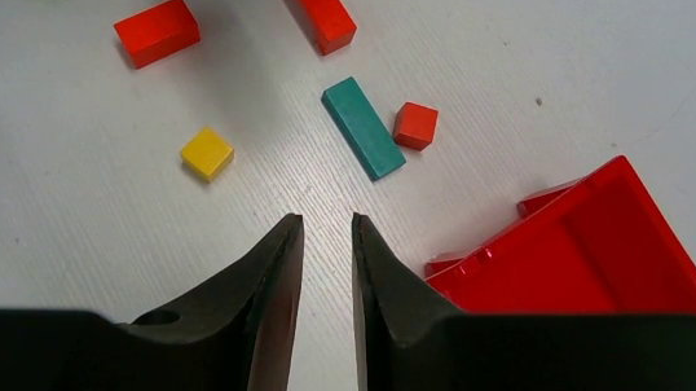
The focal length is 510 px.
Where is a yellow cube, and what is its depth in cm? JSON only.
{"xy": [208, 153], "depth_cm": 32.9}
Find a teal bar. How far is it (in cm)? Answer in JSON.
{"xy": [346, 104], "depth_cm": 36.7}
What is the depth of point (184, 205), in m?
0.342
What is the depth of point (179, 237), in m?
0.336
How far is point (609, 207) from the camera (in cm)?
34.1
